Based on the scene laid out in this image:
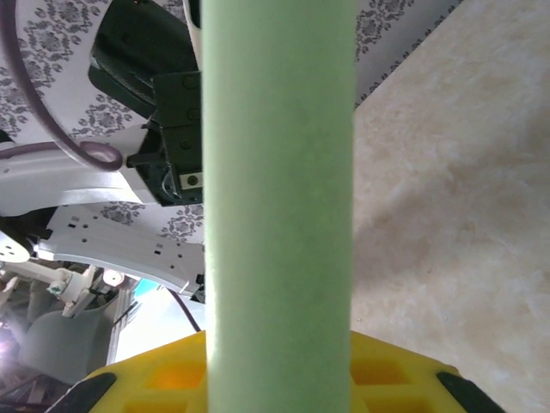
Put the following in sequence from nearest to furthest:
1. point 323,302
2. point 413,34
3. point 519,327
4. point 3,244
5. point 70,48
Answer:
point 323,302 < point 519,327 < point 3,244 < point 70,48 < point 413,34

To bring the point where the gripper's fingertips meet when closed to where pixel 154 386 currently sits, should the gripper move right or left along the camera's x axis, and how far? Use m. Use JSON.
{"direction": "left", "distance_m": 0.024}

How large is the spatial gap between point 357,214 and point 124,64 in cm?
40.2

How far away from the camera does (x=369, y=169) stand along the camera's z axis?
56.4 cm

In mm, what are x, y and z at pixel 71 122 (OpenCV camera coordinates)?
(-335, -144, 552)

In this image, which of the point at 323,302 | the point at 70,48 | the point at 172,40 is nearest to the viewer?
the point at 323,302

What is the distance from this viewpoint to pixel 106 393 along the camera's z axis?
2.28 inches

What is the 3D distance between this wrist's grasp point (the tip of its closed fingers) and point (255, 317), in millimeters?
45

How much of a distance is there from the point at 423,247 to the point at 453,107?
0.23 metres

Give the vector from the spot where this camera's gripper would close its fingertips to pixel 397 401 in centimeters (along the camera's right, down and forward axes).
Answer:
(2.1, -0.2, -3.5)

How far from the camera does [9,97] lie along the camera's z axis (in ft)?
1.66

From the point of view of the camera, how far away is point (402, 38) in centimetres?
69.0

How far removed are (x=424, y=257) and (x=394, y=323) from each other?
0.09m

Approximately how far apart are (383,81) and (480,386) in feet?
1.97

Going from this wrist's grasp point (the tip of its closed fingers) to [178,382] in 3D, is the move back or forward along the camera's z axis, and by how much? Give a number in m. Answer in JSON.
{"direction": "back", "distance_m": 0.022}

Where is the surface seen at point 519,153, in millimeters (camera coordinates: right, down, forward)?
(289, -67, 395)

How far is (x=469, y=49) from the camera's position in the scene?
0.54m

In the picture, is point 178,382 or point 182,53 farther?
point 182,53

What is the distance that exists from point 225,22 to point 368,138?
59.1cm

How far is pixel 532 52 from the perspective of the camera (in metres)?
0.45

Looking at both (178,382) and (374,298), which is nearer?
(178,382)

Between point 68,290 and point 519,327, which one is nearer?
point 519,327

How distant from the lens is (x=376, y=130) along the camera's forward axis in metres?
0.60

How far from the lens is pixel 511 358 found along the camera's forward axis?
30.4cm

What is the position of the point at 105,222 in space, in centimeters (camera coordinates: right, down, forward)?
(-21.2, 1.5, 42.0)

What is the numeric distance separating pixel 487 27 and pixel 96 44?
23.21 inches

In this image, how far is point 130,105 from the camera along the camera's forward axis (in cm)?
24.6
